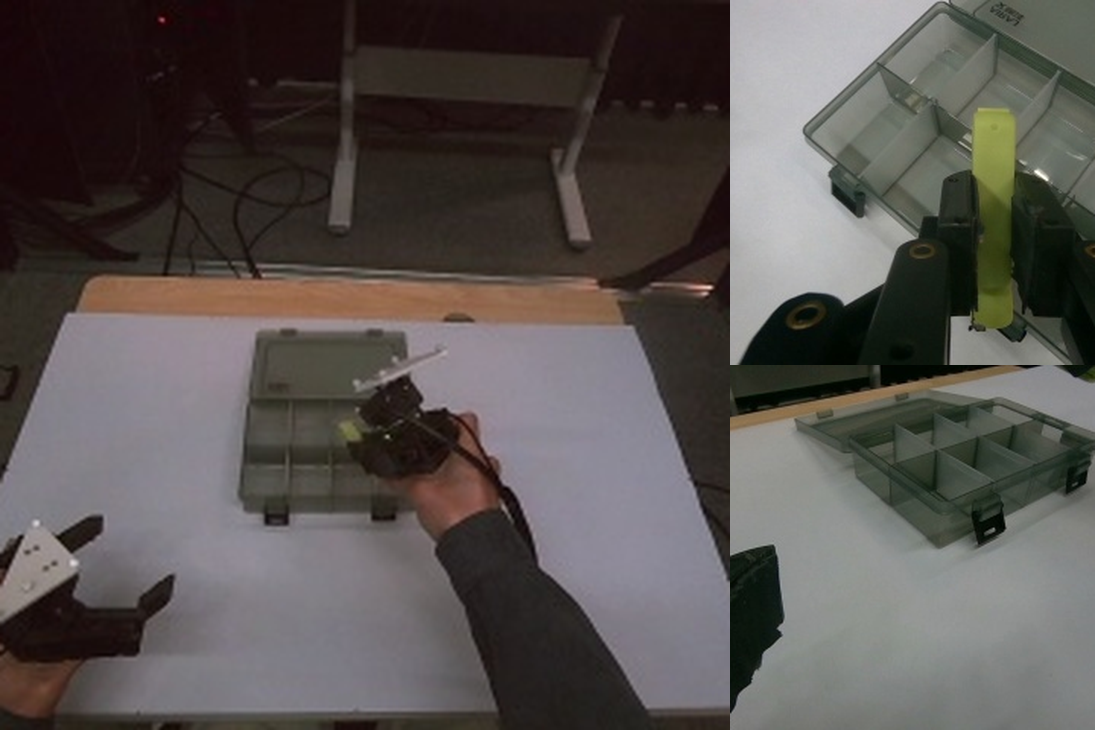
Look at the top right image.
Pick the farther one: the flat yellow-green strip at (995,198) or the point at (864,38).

The point at (864,38).

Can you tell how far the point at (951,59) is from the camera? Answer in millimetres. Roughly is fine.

251 millimetres.

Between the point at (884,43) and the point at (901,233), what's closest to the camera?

The point at (901,233).

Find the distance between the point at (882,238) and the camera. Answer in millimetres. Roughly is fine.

215 millimetres.

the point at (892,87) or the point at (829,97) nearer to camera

The point at (892,87).

